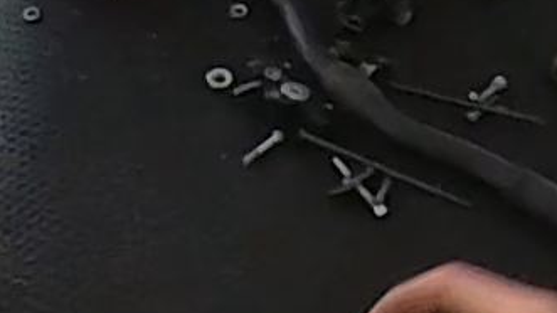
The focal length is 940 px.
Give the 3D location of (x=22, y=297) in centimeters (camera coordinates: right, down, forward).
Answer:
(-15.0, 8.2, 56.5)

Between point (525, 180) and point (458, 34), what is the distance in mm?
140

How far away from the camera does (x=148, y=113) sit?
629mm

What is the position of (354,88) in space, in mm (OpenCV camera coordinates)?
(50, -45, 613)

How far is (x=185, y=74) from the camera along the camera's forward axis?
646mm

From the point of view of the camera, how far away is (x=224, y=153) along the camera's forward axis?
0.611m

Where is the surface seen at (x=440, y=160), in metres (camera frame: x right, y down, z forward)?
(0.100, 0.003, 0.579)

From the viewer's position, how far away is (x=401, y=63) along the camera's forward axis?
0.643m

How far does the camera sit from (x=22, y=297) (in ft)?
1.855

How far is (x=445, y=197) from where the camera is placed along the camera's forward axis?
0.570 m

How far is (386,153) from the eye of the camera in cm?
58.6

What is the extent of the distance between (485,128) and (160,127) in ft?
0.698

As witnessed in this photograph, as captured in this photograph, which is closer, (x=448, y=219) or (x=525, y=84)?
(x=448, y=219)

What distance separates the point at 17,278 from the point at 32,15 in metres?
0.205

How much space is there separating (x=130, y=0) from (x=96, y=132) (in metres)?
0.116

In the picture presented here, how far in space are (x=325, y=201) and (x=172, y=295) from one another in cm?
10.8

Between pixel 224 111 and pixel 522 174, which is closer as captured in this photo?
pixel 522 174

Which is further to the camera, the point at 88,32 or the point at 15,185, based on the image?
the point at 88,32

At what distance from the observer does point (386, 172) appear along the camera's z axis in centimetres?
58.2

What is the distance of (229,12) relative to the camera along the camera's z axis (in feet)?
2.212

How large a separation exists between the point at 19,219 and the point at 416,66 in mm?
278
